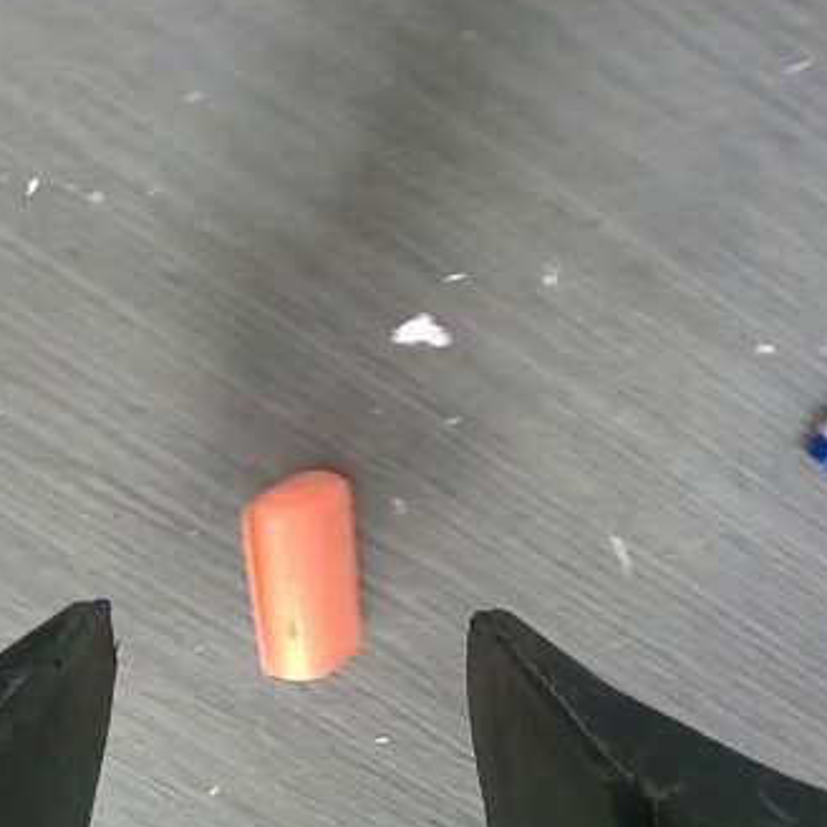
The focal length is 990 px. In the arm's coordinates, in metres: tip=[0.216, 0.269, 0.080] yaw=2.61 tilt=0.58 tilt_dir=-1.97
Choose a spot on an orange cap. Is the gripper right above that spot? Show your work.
Orange cap: at (301, 520)
Spot straight below the gripper: (313, 519)
Error right in the picture ≈ -0.002 m
Error up in the picture ≈ 0.000 m
Picture right, in the arm's axes = (cos(yaw), sin(yaw)) = (cos(2.61), sin(2.61)) = (-0.862, 0.507)
Picture up, in the arm's axes = (-sin(yaw), cos(yaw)) = (-0.507, -0.862)
Move = error right * picture right + error up * picture up = -0.002 * (-0.862, 0.507) + 0.000 * (-0.507, -0.862) = (0.002, -0.001) m
New position = tip + move = (0.216, 0.269) + (0.002, -0.001) = (0.218, 0.268) m
Distance to move = sqrt(0.002^2 + (-0.001)^2) = 0.002 m
Lined up (within 0.02 m)? 0.002 < 0.02, so yes
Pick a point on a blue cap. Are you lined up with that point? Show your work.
Blue cap: at (823, 450)
Spot straight below the gripper: (313, 519)
Error right in the picture ≈ 0.100 m
Error up in the picture ≈ 0.014 m
Picture right, in the arm's axes = (cos(yaw), sin(yaw)) = (cos(2.61), sin(2.61)) = (-0.862, 0.507)
Picture up, in the arm's axes = (-sin(yaw), cos(yaw)) = (-0.507, -0.862)
Move = error right * picture right + error up * picture up = 0.100 * (-0.862, 0.507) + 0.014 * (-0.507, -0.862) = (-0.093, 0.039) m
New position = tip + move = (0.216, 0.269) + (-0.093, 0.039) = (0.123, 0.308) m
Distance to move = sqrt((-0.093)^2 + 0.039^2) = 0.101 m
Lined up (within 0.02 m)? 0.101 >= 0.02, so no
